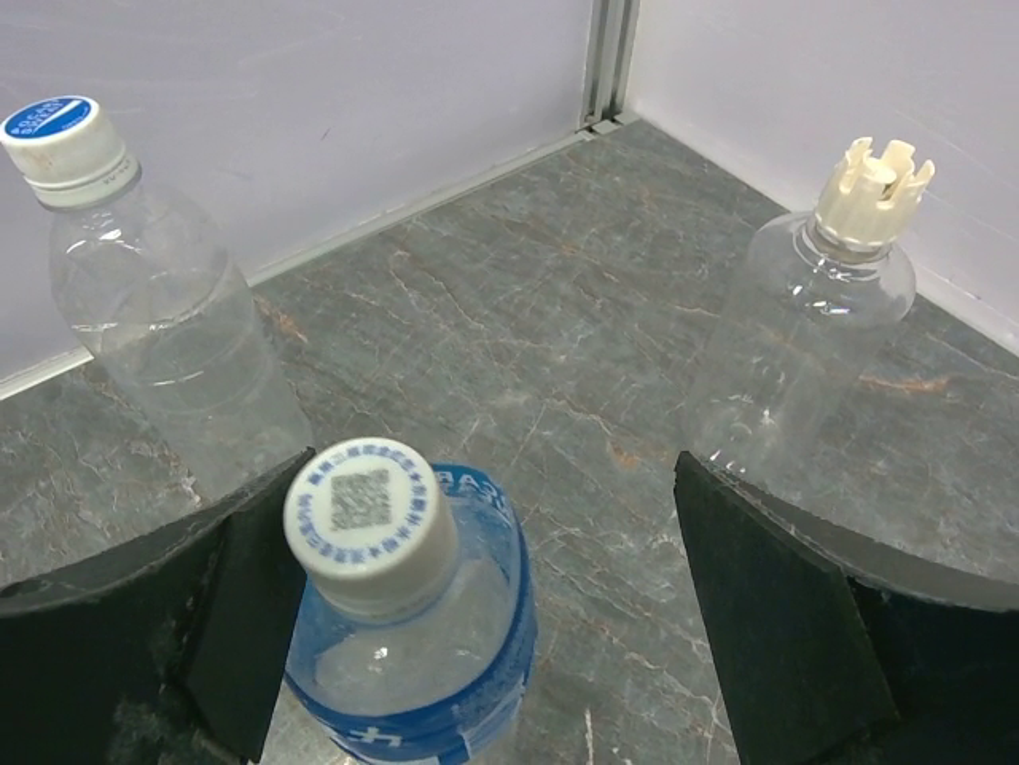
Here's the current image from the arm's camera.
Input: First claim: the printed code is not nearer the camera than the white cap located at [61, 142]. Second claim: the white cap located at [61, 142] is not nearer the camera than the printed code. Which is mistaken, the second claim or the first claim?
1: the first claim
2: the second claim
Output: 1: the first claim
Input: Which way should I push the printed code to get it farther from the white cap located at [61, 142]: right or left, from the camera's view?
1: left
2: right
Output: 2: right
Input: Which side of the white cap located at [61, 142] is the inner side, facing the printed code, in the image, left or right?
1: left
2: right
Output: 2: right
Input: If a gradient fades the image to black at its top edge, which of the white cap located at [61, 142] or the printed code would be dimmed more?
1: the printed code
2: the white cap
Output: 2: the white cap
